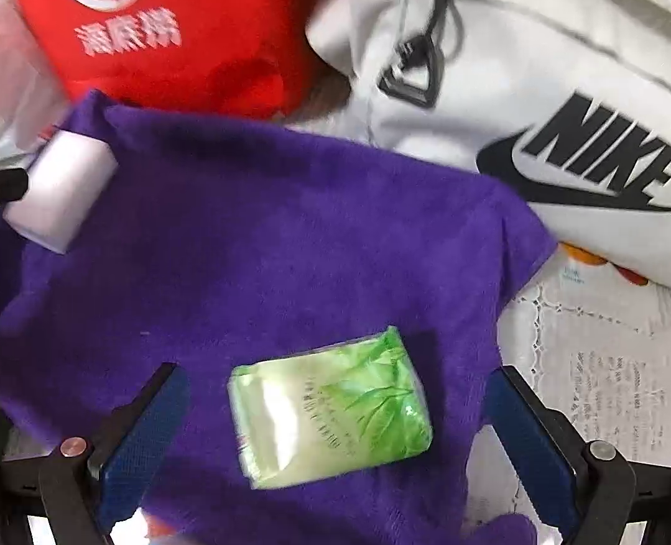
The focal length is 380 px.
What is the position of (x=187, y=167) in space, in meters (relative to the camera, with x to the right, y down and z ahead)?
(-0.102, -0.072, 0.243)

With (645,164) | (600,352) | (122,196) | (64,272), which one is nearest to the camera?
(645,164)

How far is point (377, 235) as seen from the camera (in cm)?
21.2

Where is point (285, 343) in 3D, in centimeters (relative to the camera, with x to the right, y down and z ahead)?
(-2.5, 3.6, 18.7)

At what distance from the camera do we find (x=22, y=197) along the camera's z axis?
0.519 ft

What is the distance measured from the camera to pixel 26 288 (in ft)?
0.663

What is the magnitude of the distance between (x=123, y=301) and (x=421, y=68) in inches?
8.18

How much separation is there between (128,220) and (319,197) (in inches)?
5.08

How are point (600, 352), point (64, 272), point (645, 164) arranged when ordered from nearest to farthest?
point (645, 164) < point (600, 352) < point (64, 272)

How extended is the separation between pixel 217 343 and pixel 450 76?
17.8cm

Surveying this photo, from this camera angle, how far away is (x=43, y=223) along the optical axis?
0.193 meters

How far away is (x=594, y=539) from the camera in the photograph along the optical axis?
42 millimetres

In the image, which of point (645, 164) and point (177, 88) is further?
point (177, 88)

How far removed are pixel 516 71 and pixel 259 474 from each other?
0.209 m

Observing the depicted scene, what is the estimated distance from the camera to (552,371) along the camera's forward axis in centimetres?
17.8

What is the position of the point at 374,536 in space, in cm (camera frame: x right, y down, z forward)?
(1.6, 10.9, 13.0)

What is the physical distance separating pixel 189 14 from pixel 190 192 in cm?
11.8

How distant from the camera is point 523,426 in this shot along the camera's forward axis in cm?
8.4

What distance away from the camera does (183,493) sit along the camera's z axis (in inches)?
5.51

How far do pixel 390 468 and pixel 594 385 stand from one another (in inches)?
4.98

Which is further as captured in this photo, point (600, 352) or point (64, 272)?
point (64, 272)

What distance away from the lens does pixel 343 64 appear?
216 millimetres

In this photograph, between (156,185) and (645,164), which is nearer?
(645,164)
